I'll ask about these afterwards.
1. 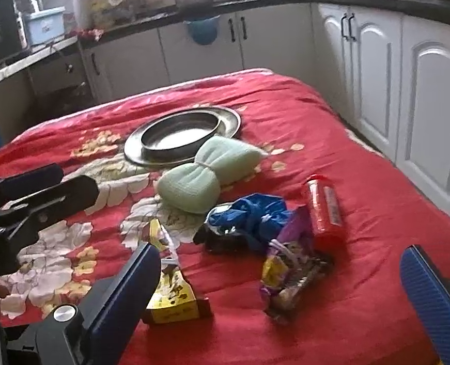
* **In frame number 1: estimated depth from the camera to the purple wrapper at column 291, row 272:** 9.8 inches
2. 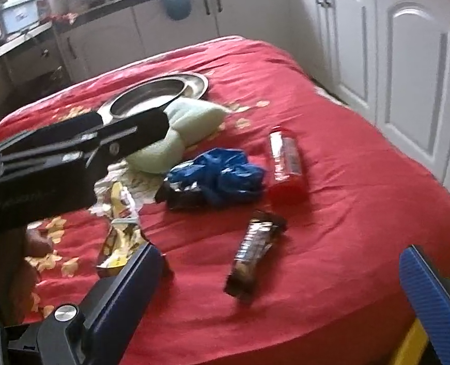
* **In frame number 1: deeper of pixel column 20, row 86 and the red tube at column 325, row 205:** pixel column 20, row 86
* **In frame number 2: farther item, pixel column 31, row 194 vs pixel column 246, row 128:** pixel column 246, row 128
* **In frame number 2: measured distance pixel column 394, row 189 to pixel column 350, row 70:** 43.4 inches
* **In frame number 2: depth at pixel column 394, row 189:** 10.1 inches
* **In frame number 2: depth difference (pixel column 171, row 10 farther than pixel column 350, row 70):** 9.3 inches
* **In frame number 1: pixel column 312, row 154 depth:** 16.0 inches
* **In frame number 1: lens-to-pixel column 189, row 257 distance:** 12.3 inches
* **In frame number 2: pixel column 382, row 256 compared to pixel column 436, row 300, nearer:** pixel column 436, row 300
